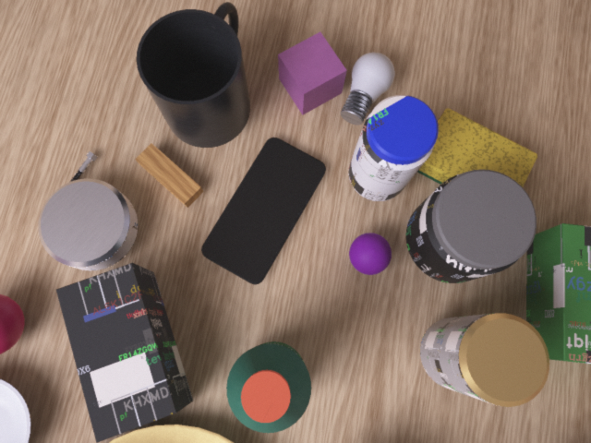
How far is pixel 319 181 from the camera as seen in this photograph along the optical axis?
1.687ft

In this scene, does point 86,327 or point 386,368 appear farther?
point 386,368

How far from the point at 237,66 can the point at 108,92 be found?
0.181 metres

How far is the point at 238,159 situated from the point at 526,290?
314 mm

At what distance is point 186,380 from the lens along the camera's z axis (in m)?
0.472

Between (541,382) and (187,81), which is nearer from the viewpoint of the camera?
(541,382)

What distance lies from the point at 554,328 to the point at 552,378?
7.5 centimetres

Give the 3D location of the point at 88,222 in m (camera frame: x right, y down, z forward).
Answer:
(-0.192, 0.001, 0.473)

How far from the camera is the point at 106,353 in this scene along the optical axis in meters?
0.413

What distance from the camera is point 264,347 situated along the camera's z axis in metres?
0.365

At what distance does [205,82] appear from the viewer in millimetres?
539

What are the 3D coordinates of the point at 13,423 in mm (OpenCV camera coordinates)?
(-257, 184, 464)

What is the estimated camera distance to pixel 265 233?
500mm

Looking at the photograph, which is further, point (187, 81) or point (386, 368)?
point (187, 81)

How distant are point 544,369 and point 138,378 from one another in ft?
1.009

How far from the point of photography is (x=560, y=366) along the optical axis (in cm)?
48.5

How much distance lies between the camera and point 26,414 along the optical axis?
44.6 cm
